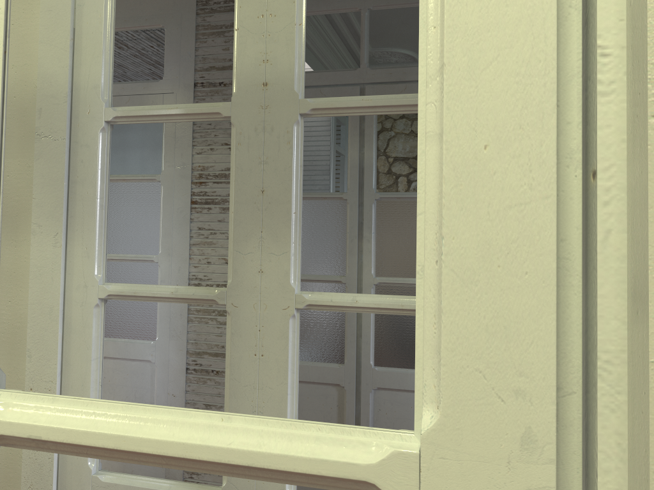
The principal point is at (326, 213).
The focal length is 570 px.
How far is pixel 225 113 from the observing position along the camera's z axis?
1318 millimetres

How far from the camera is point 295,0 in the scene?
4.22 ft

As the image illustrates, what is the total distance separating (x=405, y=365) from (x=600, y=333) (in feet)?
8.11

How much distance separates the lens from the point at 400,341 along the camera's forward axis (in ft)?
8.87

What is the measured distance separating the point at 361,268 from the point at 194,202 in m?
0.96

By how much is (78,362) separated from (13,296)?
25 cm

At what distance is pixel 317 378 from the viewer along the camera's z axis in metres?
2.78

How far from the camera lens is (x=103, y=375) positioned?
3.10m

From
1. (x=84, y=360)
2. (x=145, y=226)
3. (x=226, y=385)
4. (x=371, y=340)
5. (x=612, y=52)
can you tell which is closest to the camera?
(x=612, y=52)

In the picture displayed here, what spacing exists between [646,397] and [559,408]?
71mm

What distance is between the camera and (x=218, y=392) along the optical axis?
2917 millimetres

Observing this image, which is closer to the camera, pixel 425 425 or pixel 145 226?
pixel 425 425

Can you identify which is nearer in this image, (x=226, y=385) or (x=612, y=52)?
(x=612, y=52)

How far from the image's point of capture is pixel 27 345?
55.7 inches

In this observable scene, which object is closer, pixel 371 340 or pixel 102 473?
pixel 102 473

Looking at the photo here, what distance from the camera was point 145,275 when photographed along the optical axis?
3060mm

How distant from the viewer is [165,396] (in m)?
2.99

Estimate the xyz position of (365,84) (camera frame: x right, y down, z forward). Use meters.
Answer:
(0.19, -0.64, 2.81)

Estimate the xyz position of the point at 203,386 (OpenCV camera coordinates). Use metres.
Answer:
(-0.64, 0.90, 2.94)

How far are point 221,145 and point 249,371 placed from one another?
1.89 meters

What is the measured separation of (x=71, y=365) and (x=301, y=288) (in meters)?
1.53

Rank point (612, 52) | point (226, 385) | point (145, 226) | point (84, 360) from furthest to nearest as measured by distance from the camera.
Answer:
1. point (145, 226)
2. point (84, 360)
3. point (226, 385)
4. point (612, 52)

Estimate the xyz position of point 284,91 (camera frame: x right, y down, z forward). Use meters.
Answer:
(-0.10, -0.28, 1.28)
